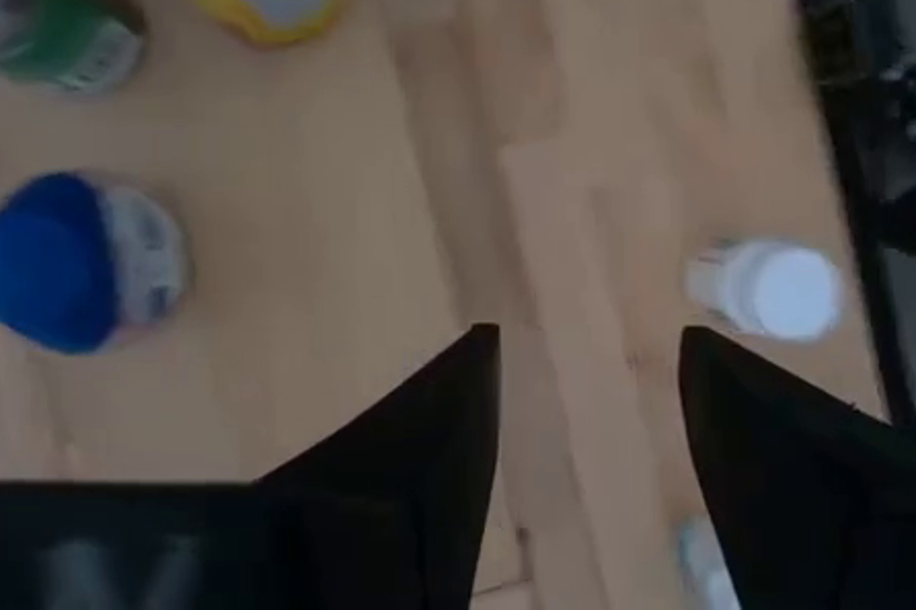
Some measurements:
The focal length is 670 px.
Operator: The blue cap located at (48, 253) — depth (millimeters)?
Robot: 230 mm
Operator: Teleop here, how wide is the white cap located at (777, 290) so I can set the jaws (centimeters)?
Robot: 5.6 cm
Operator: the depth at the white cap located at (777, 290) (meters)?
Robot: 0.308 m
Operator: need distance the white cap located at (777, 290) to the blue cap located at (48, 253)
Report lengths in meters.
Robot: 0.293 m
